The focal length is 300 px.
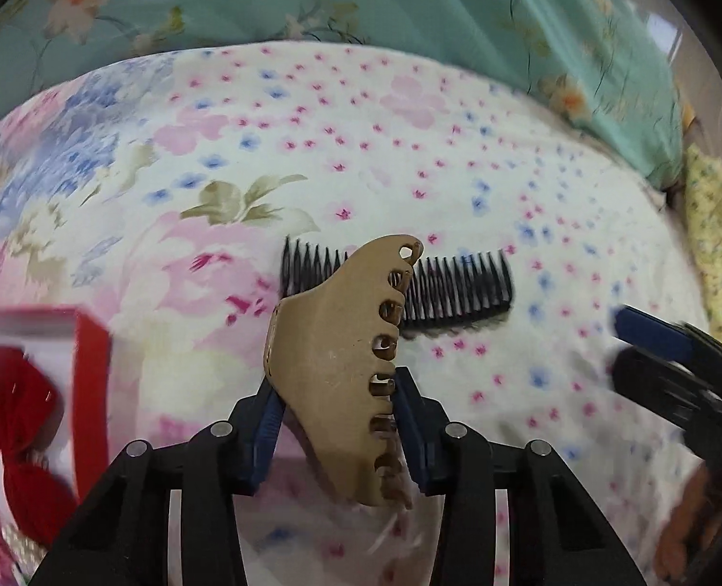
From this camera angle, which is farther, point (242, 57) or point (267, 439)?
point (242, 57)

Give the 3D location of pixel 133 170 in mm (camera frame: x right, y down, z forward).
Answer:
(-151, -85, 144)

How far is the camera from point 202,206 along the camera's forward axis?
14.8cm

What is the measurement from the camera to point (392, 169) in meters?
0.198

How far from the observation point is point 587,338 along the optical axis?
156 millimetres

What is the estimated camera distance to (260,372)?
0.401 feet

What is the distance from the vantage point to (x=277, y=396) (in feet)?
0.317

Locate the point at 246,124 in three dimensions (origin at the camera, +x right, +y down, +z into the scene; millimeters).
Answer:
(-80, -122, 177)

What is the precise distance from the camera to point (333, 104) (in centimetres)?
20.2

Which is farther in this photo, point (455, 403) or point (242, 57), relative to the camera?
point (242, 57)

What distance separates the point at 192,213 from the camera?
0.145 metres

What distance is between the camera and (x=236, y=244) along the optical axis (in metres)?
0.146

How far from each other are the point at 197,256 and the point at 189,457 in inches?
4.24

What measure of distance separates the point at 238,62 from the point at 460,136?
20.1cm

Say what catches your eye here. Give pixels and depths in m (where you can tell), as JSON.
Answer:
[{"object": "red bow", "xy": [16, 415]}, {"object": "black hair comb", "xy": [457, 289], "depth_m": 0.161}, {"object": "floral bedsheet", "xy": [401, 140], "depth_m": 0.212}, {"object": "red box", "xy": [87, 366], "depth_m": 0.078}]

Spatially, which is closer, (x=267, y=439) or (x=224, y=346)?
(x=267, y=439)

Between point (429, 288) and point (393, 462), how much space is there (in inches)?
3.72

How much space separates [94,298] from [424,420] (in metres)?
0.165
